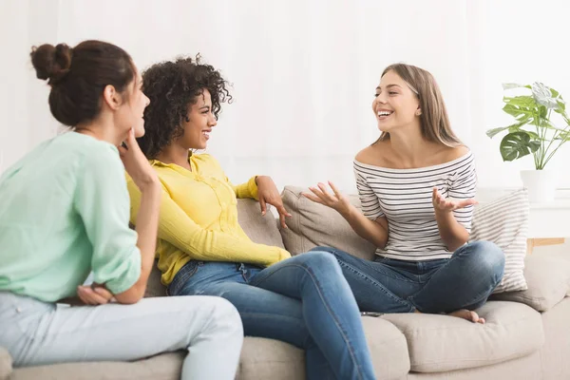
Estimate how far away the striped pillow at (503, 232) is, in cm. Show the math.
Opposite edges: (501, 196), (499, 293)
Physical size ≈ 34.1 cm
Size in pixels = sqrt((501 - 499)^2 + (293 - 196)^2) = 97 px
Focal length ≈ 720 px
Distance = focal length * physical size / size in pixels = 720 * 34.1 / 97 = 253.1 cm
